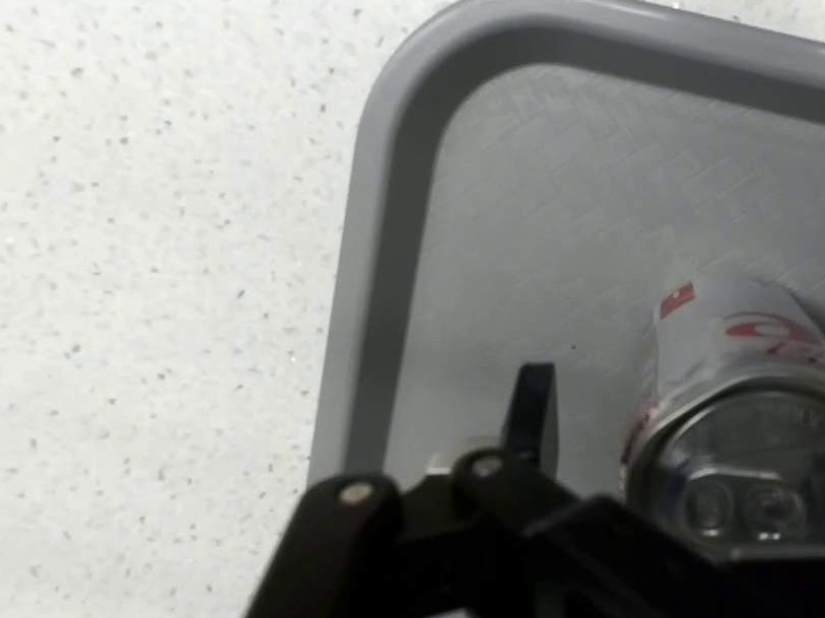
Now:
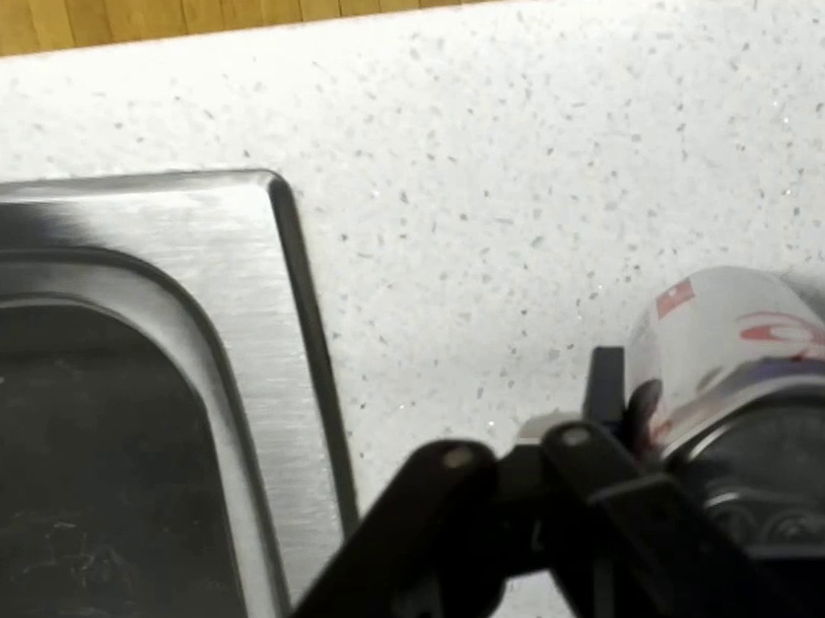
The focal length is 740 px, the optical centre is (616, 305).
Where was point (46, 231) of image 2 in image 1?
out of view
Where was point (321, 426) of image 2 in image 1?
out of view
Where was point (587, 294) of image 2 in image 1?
[117, 137]
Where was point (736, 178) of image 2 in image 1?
[271, 60]
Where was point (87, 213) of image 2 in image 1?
out of view
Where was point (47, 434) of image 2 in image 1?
out of view
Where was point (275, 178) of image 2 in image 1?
out of view
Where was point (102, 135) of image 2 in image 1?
out of view
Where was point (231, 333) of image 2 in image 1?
out of view
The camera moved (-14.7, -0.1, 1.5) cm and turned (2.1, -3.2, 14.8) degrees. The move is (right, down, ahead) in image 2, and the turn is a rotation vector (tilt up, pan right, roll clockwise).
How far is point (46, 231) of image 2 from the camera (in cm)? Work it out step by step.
Match in image 1: out of view, so can't triangulate
Depth by eye ≈ 24.3 cm
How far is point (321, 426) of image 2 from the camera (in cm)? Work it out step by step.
Match in image 1: out of view, so can't triangulate
Depth by eye ≈ 25.0 cm
